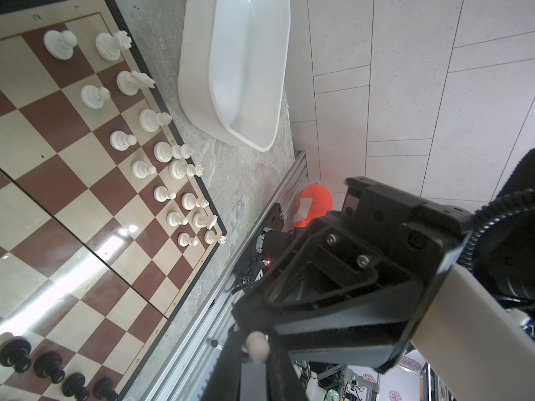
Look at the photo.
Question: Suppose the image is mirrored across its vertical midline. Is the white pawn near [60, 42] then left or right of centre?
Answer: right

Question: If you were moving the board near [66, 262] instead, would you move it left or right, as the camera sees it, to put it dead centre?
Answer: right

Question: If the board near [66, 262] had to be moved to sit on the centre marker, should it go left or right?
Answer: right

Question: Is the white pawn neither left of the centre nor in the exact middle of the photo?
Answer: no

